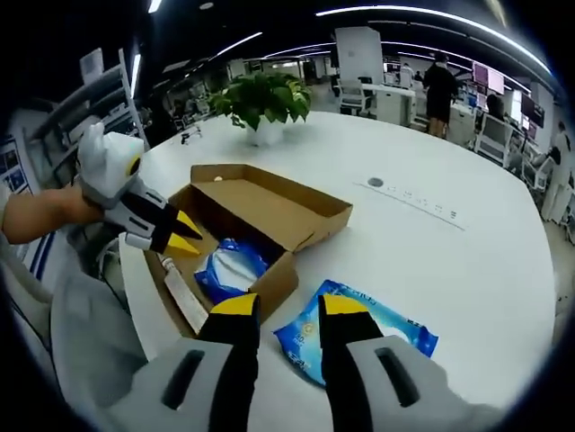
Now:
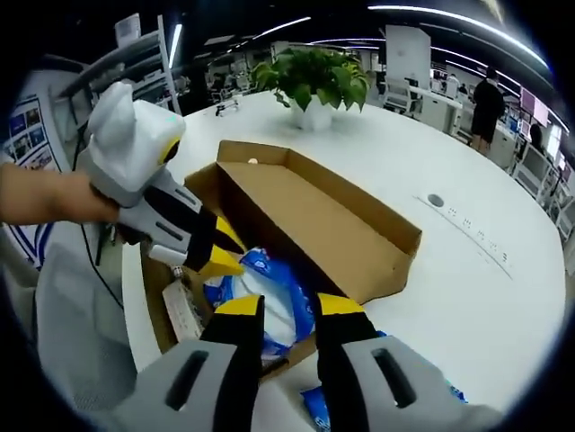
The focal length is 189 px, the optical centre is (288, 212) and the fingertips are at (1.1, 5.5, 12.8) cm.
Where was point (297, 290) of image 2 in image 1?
[258, 257]
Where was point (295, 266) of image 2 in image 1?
[254, 242]
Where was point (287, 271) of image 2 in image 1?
[250, 247]
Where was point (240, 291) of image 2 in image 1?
[220, 266]
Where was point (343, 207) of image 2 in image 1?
[293, 202]
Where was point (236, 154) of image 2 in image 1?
[205, 175]
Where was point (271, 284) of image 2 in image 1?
[239, 257]
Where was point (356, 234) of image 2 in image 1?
[299, 217]
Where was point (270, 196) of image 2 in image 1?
[233, 200]
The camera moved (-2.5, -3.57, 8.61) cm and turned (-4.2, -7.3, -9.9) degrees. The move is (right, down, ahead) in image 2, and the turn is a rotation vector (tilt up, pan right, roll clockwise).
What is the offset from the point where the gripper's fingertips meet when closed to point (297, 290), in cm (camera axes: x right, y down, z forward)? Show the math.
In image 1: (258, 257)
Lens distortion: too large to triangulate
Estimated depth ≈ 16.9 cm
Right of the camera ≈ 0.9 cm
Down from the camera ≈ 7.4 cm
From the fingertips = (right, down, depth) - fingertips = (0.9, 7.4, 16.9) - (1.1, 5.5, 12.8) = (-0.2, 1.9, 4.1) cm
Would the fingertips close on that exact spot? no
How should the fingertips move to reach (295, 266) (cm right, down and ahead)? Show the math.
In image 1: (254, 242)
Lens distortion: small
Without the rotation = (254, 242) rotated by (4.2, 7.3, 9.9) degrees = (275, 224)
Shift in y = 224 - 266 = -42 px
Pixels from centre = 224 - 212 = 12 px
Depth = (focal length * move down - pixels from centre * move ahead) / shift = (189 * (-3.57) - 12 * 8.61) / (-42) = (-674.73 - 103.32) / (-42) = -778.05 / (-42) = 18.5 cm
Right of the camera ≈ 0.7 cm
Down from the camera ≈ 5.5 cm
From the fingertips = (right, down, depth) - fingertips = (0.7, 5.5, 18.5) - (1.1, 5.5, 12.8) = (-0.4, 0.0, 5.7) cm
Would the fingertips close on that exact spot? no
